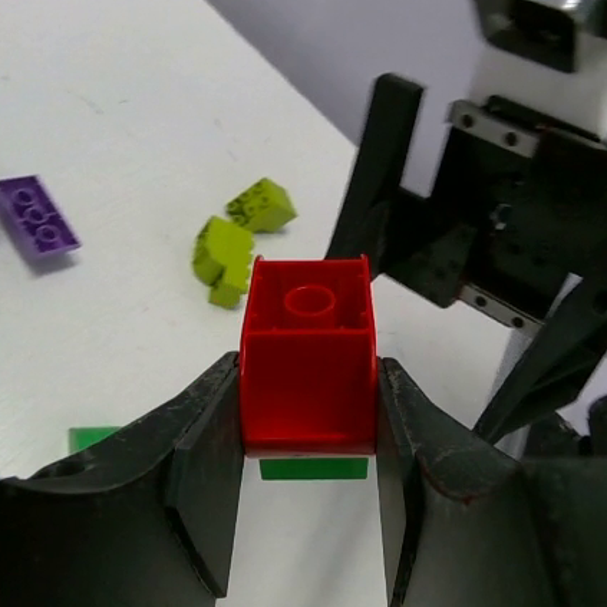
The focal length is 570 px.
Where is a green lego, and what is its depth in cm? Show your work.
Position in the image: (261, 210)
Edges: (247, 190), (277, 230)
Apparent size = sqrt((277 - 247)^2 + (230 - 190)^2) = 50 px
True size: about 4.7 cm
Distance = focal length * true size / apparent size = 570 * 4.7 / 50 = 53.6 cm
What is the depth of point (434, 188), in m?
0.26
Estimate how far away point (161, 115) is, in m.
0.54
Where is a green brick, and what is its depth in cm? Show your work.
Position in the image: (274, 468)
Edges: (260, 469), (366, 469)
Apparent size = 366 - 260 = 106 px
True size: about 2.9 cm
Distance = focal length * true size / apparent size = 570 * 2.9 / 106 = 15.6 cm
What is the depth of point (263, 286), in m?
0.15
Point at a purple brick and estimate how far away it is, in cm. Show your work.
Position in the image: (35, 221)
Edges: (9, 230), (54, 204)
Apparent size = sqrt((54 - 9)^2 + (230 - 204)^2) = 52 px
True size: about 3.6 cm
Distance = focal length * true size / apparent size = 570 * 3.6 / 52 = 39.5 cm
